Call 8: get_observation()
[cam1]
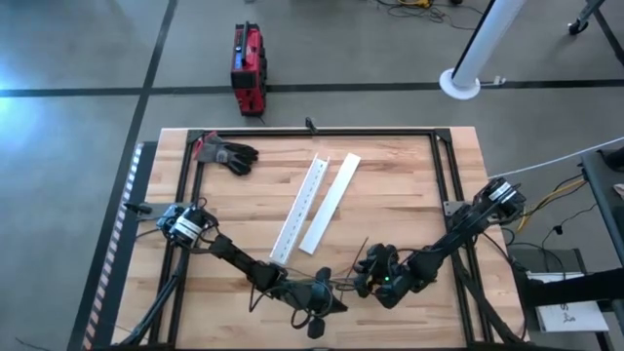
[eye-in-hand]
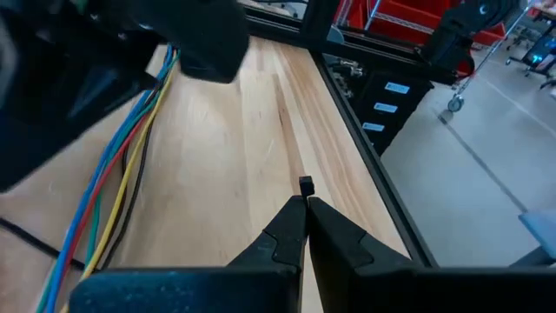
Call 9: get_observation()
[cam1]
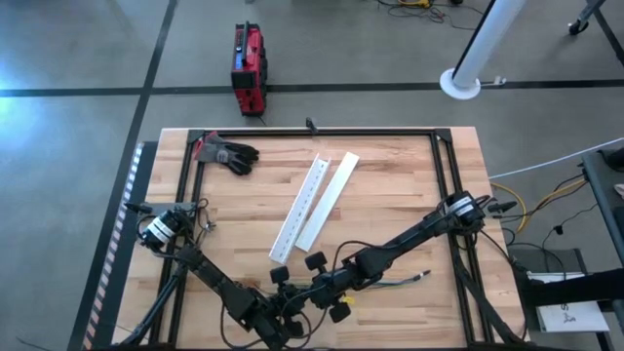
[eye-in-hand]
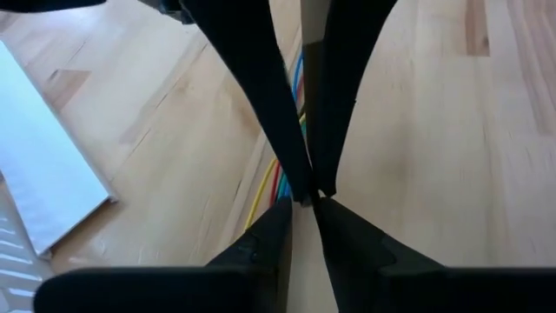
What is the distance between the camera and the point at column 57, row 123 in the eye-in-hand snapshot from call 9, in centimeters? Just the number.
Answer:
22.2
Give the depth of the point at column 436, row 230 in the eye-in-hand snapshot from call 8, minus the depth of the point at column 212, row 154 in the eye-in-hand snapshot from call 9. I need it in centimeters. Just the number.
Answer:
117.4
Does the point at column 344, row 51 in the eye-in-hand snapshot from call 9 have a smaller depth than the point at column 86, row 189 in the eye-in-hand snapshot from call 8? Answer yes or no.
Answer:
Yes
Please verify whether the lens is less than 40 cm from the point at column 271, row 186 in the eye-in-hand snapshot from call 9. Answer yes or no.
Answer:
Yes
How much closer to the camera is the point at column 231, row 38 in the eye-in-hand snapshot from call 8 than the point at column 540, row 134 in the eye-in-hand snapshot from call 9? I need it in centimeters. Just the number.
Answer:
4.6
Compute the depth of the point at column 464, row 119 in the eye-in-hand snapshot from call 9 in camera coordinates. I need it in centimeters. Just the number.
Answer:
16.7
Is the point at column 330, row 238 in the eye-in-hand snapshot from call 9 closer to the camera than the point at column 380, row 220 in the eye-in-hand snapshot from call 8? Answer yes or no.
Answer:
Yes
